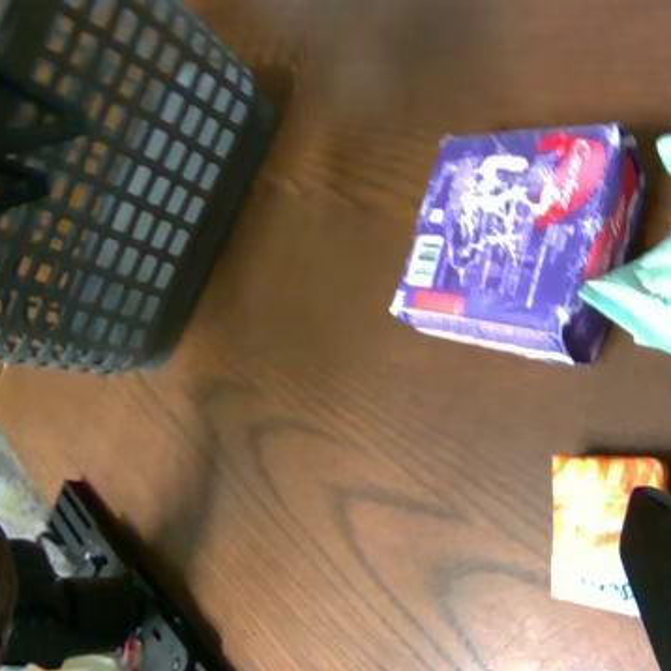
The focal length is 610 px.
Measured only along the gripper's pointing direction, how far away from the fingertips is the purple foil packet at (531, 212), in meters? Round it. The purple foil packet at (531, 212) lies ahead of the gripper tips, along the gripper axis, by 0.27m.
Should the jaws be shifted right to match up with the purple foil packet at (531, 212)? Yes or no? Yes.
